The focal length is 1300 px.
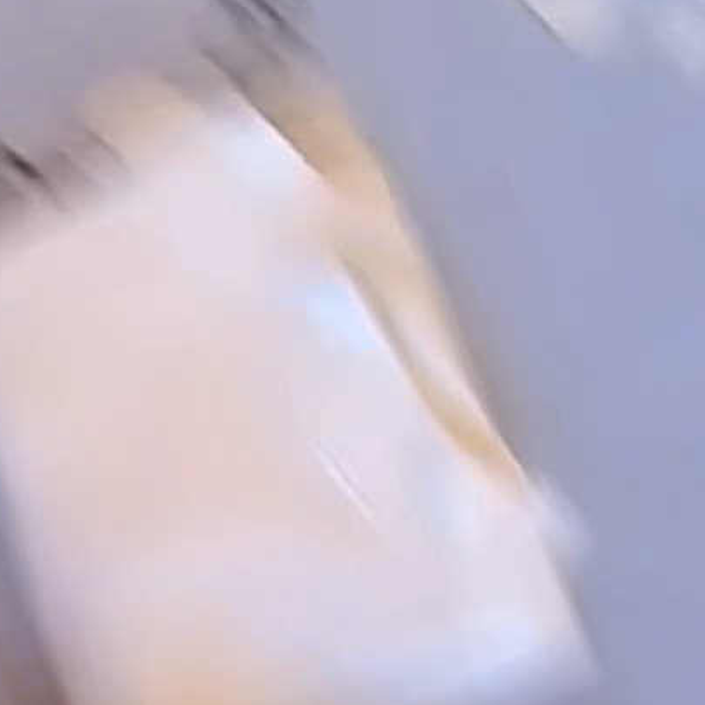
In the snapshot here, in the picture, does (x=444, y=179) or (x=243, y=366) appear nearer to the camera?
(x=243, y=366)

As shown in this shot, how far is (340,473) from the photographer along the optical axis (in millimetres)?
568

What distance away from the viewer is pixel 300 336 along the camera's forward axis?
588mm

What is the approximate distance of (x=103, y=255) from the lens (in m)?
0.624

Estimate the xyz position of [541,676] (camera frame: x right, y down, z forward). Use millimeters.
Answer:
(79, 136, 544)

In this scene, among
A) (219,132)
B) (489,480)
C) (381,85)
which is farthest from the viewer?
(381,85)

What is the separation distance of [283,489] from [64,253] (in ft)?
0.544

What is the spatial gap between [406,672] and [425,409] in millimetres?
114

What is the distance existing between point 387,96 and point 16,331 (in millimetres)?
267

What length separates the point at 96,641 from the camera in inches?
21.56

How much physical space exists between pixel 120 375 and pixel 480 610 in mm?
192

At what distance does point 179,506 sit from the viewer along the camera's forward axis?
0.568 metres

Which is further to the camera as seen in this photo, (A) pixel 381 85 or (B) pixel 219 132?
(A) pixel 381 85

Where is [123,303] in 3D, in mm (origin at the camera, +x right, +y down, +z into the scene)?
(-107, -23, 607)

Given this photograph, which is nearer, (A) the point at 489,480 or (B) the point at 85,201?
(A) the point at 489,480

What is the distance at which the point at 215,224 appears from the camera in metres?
0.615

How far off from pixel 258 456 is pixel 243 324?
0.206ft

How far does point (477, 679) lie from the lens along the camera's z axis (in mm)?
542

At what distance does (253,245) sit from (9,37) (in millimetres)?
222

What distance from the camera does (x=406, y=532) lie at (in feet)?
1.830

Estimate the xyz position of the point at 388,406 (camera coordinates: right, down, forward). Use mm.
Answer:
(16, 24, 576)

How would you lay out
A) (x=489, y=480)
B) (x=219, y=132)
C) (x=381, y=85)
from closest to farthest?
(x=489, y=480) → (x=219, y=132) → (x=381, y=85)

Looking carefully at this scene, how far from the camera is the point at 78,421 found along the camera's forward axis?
0.584m
